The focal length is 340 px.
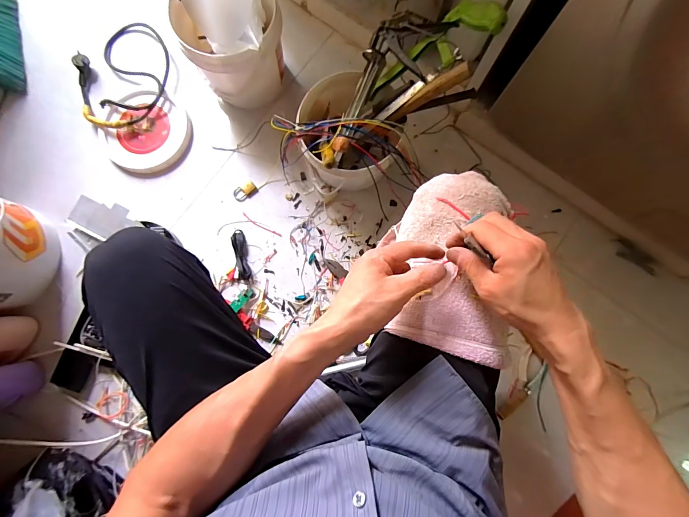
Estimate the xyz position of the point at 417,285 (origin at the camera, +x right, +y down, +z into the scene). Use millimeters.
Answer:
(72, 27, 334)

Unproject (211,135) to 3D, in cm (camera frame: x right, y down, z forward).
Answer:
(-34.7, -32.2, 88.0)

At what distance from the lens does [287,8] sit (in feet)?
3.053

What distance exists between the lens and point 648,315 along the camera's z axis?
2.723 ft

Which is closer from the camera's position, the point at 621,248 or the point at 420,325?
the point at 420,325

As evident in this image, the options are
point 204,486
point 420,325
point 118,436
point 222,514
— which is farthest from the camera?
point 118,436

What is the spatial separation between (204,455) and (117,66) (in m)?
1.053

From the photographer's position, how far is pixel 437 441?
37.1cm

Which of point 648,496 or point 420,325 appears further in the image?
point 420,325

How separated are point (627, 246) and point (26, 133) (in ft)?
5.041

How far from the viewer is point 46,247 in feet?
2.622

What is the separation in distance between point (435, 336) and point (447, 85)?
0.455 metres

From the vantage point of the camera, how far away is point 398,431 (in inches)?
14.25

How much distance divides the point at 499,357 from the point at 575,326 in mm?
107

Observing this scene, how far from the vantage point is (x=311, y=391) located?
425 millimetres

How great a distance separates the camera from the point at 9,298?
745mm

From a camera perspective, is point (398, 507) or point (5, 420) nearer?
point (398, 507)

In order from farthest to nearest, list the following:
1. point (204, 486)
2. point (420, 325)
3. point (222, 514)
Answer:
point (420, 325), point (204, 486), point (222, 514)

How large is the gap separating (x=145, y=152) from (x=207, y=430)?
2.651 feet

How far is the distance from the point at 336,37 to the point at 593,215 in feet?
2.619

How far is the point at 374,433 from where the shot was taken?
36.3 cm

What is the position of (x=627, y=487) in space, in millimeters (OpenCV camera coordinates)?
(238, 193, 282)

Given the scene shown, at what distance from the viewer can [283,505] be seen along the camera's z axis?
0.915 ft
